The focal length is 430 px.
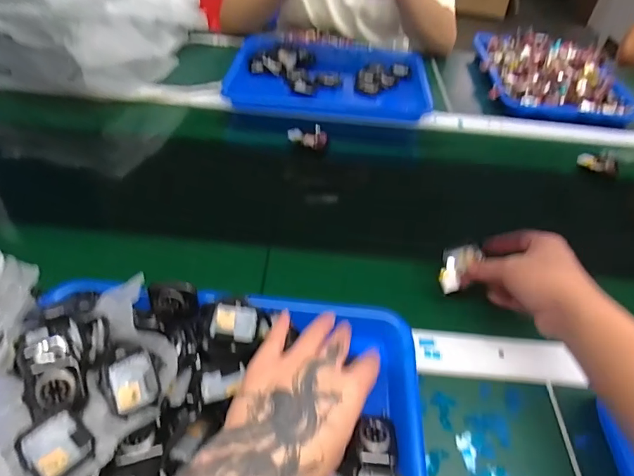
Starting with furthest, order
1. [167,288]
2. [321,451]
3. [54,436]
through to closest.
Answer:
[167,288] → [54,436] → [321,451]

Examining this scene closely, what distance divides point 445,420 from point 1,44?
81.0 cm

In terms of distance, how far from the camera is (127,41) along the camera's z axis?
27.85 inches

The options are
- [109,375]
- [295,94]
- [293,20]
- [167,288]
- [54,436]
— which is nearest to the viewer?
[54,436]

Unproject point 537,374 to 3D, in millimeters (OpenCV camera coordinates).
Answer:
(205, 127, 400)

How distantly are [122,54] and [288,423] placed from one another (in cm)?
67.6

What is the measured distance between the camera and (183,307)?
38.4cm

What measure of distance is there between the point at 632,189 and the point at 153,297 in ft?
4.490

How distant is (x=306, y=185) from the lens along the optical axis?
1.068 metres

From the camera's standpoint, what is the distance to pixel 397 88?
2.396 feet

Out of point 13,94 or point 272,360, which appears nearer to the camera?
point 272,360

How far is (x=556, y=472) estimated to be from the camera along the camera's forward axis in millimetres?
343

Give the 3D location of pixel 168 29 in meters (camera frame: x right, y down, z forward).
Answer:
(-0.261, -0.366, 0.759)

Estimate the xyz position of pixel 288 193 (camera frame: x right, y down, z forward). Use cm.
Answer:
(-7.4, -11.4, 110.5)

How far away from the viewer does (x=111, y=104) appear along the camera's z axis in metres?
0.709

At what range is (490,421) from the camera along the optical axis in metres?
0.366

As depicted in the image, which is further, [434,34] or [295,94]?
[434,34]

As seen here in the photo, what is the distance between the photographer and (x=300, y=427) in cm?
25.8

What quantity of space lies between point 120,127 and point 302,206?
0.490 meters

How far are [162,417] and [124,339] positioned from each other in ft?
0.213

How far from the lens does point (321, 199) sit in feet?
3.516

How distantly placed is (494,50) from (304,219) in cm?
56.9

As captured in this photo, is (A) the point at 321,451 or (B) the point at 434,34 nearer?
(A) the point at 321,451
